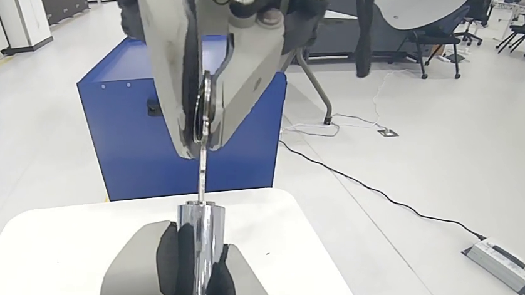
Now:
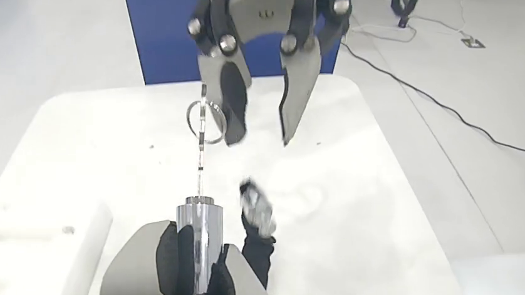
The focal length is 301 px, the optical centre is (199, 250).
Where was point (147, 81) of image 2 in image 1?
[111, 197]
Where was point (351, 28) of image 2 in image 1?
[285, 127]
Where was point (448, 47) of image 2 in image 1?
[367, 138]
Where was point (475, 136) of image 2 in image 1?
[403, 211]
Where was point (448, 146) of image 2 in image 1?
[381, 222]
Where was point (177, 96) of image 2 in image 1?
[142, 211]
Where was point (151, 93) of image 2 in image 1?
[115, 210]
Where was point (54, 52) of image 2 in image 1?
[19, 150]
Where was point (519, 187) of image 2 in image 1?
[449, 254]
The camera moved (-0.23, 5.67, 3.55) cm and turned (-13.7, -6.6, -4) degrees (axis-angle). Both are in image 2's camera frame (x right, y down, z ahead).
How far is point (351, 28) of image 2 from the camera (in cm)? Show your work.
In image 1: (285, 127)
Lens distortion: too large to triangulate
Depth ~ 192.3 cm
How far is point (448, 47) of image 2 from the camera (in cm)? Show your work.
In image 1: (367, 138)
Lens distortion: too large to triangulate
Depth ~ 172.9 cm
